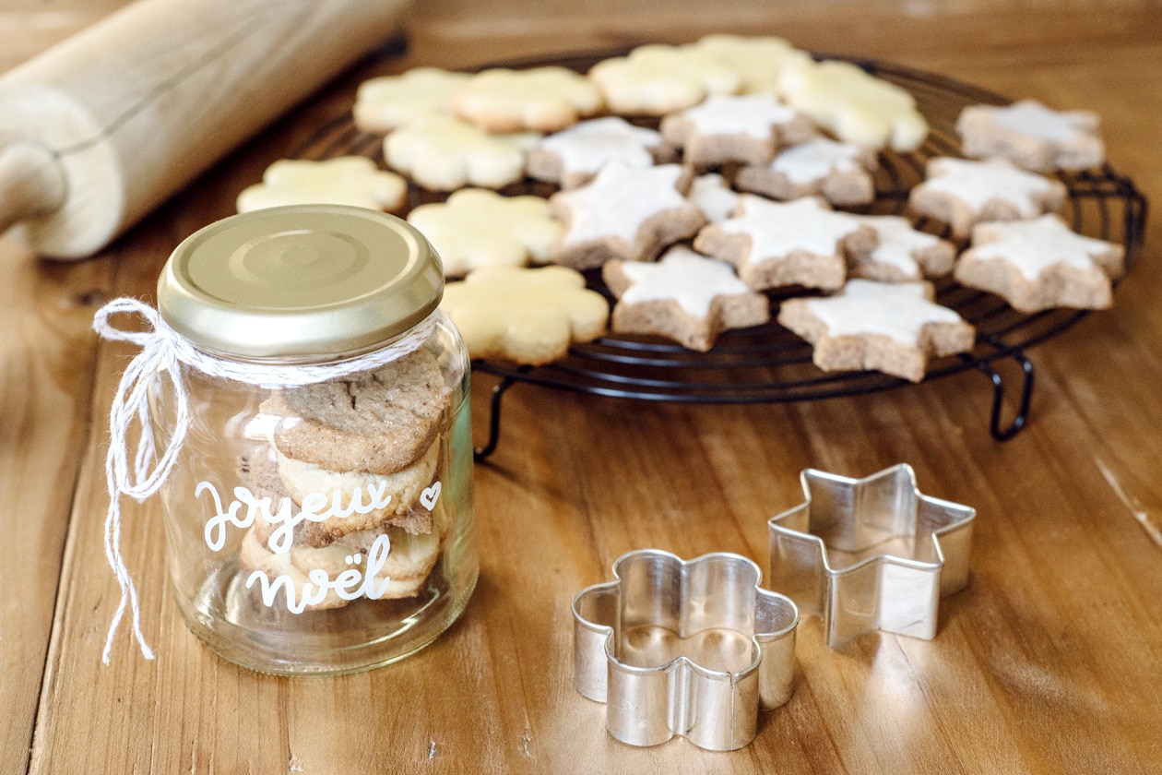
Question: How far does the gold metal lid at [299, 283] extend at its longest?
Answer: about 6.6 cm

Question: What would the glass jar at [317, 443] measure tip to tip?
Answer: about 11.5 cm

Question: Judging by the image, how wide do you think the metal cookie cutter at [684, 649] is?
Answer: about 5.6 cm

Question: Can you estimate how wide the glass jar at [317, 443] actually is?
Answer: about 7.7 cm

